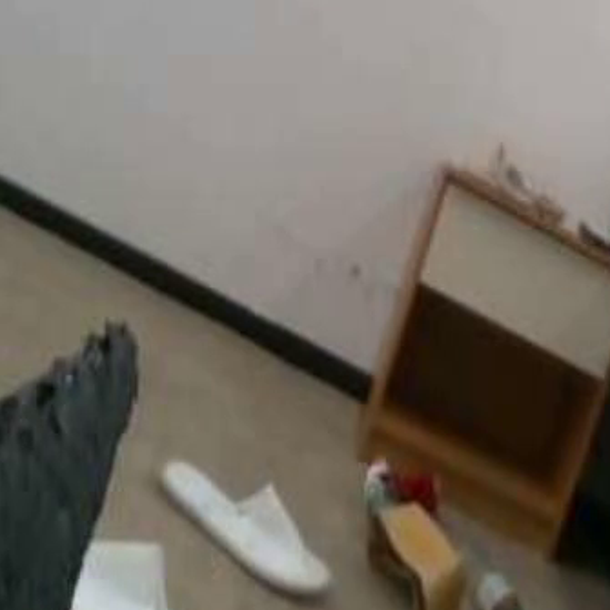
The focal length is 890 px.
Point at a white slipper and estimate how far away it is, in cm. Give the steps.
Position in the image: (257, 530)
Endpoints: (189, 464), (327, 588)
Span in the image = √((327 − 189)² + (588 − 464)²) = 186 px
True span ≈ 25.6 cm
Distance from the camera = focal length × true span / span in the image = 890 × 25.6 / 186 = 122.5 cm
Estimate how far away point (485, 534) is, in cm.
161.7
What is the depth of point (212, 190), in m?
1.876
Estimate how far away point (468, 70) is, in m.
1.853
